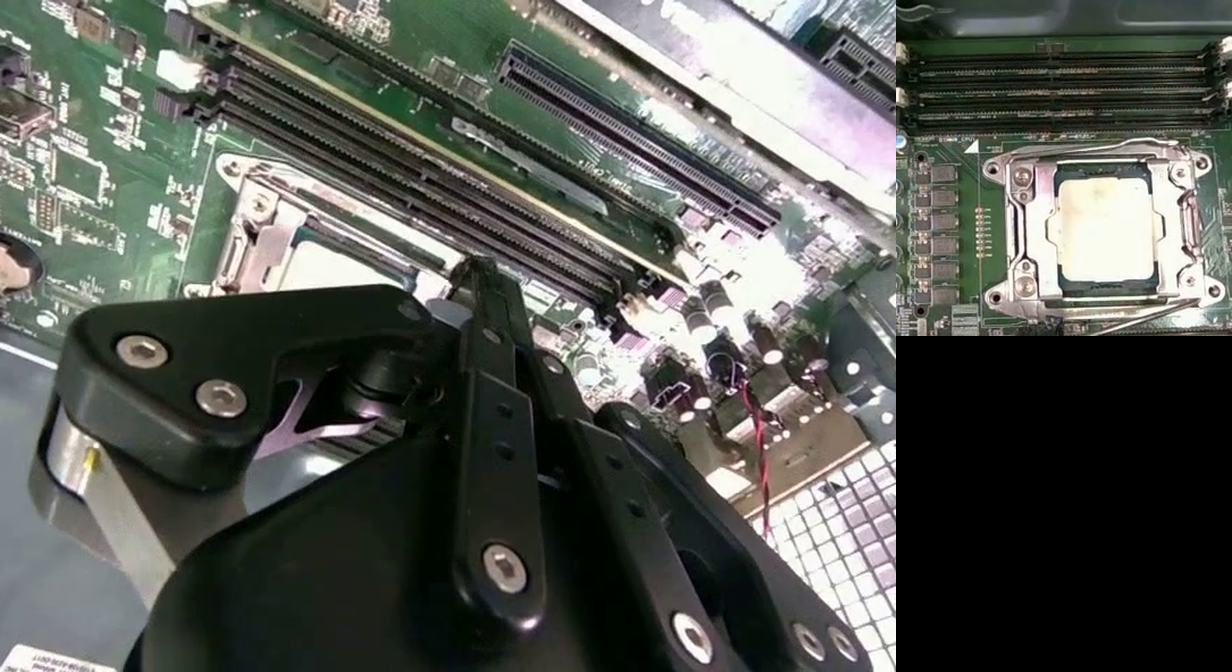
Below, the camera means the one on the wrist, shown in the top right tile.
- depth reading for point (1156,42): 22 centimeters
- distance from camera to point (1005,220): 20 centimeters
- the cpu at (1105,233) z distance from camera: 19 centimeters
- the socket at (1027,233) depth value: 19 centimeters
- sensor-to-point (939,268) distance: 18 centimeters
